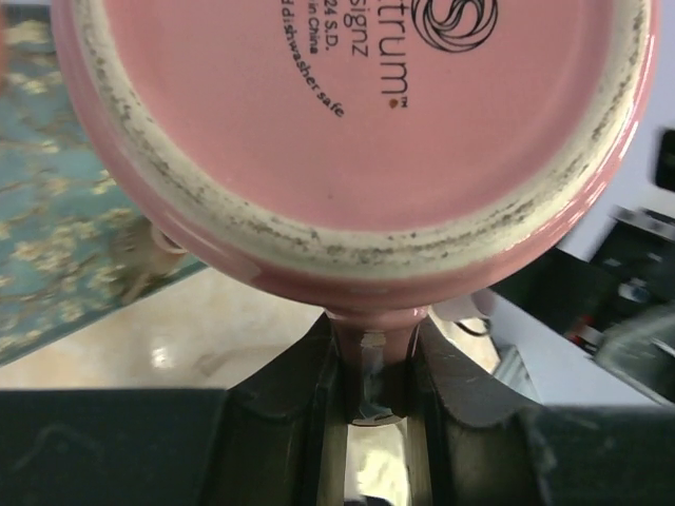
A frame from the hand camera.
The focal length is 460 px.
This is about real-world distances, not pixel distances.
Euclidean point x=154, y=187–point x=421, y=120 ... 46 mm
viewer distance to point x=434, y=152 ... 77 mm
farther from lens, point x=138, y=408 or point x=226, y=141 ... point x=226, y=141
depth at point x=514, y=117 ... 77 mm
